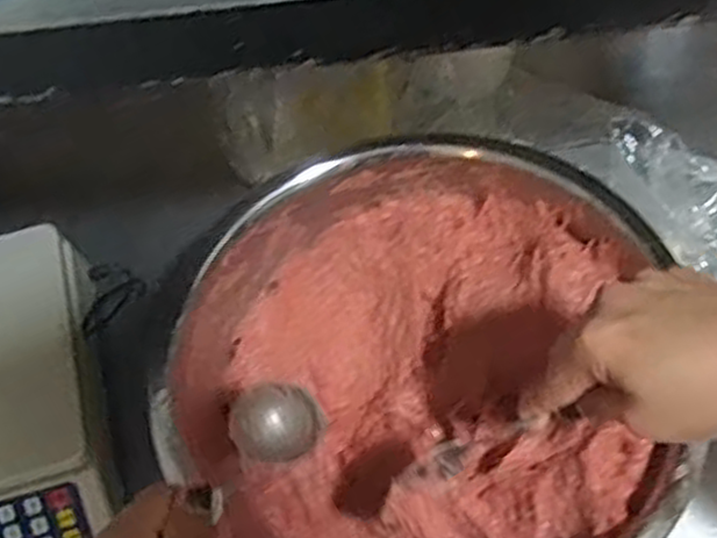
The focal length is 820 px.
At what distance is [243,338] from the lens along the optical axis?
51.6 cm

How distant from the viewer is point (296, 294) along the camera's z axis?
53.1 cm

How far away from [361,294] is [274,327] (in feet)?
0.209

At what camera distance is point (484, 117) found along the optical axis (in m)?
0.631

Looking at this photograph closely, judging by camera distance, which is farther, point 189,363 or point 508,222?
point 508,222

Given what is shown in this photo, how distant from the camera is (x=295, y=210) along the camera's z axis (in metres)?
0.504

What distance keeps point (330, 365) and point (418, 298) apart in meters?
0.071

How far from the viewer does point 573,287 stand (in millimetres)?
474

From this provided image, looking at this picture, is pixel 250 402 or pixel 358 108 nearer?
pixel 250 402

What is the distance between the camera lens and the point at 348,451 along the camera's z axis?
48.3cm

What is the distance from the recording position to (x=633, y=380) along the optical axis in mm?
312

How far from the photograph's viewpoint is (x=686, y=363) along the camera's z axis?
0.303m

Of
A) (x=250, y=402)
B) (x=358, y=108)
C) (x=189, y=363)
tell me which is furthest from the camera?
(x=358, y=108)

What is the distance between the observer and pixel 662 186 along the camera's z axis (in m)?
0.562

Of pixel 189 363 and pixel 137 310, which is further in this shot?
pixel 137 310

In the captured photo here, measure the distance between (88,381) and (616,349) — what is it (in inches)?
13.51

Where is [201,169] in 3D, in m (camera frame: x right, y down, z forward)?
(-0.112, -0.071, 0.611)

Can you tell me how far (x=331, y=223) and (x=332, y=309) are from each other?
0.056m

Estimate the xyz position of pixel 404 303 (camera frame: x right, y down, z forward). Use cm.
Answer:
(3.1, 2.3, 52.6)

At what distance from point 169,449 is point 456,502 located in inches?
6.29

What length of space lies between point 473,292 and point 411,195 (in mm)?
75

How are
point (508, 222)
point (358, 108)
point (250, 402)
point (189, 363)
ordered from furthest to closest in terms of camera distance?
point (358, 108)
point (508, 222)
point (189, 363)
point (250, 402)

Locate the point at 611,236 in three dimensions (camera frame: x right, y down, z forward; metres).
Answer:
(0.147, -0.018, 0.469)
